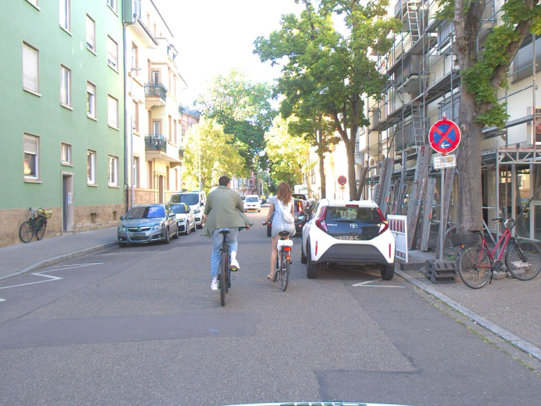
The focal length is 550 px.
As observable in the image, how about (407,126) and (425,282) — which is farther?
(407,126)

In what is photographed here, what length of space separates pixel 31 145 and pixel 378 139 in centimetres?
2003

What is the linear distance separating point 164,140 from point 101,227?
12664 mm

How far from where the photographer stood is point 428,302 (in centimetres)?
847

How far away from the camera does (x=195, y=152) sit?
222 ft

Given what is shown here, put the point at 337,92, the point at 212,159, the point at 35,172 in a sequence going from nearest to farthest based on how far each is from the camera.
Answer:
the point at 35,172 → the point at 337,92 → the point at 212,159

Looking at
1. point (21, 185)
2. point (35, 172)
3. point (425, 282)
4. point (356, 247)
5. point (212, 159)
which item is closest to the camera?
point (425, 282)

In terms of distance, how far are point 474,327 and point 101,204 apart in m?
23.0

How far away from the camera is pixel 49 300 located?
915 cm

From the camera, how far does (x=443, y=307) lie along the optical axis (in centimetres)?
816

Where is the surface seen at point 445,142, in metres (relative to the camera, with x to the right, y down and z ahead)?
(3.22, -1.05, 9.88)

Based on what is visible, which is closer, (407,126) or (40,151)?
(40,151)

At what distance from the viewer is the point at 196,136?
67.5m

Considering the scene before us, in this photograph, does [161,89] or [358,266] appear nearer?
[358,266]

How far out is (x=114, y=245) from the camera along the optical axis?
20330 mm

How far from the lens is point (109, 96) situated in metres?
28.5

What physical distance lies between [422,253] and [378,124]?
1875 cm

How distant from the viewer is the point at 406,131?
77.3ft

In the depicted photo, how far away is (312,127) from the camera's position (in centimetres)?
3849

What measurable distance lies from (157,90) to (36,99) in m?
19.1

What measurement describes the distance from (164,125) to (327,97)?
1991 cm

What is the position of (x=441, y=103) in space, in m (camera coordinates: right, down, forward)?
(5.91, -3.27, 18.58)

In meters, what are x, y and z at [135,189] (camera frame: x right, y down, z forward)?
(-8.11, -0.76, 33.21)
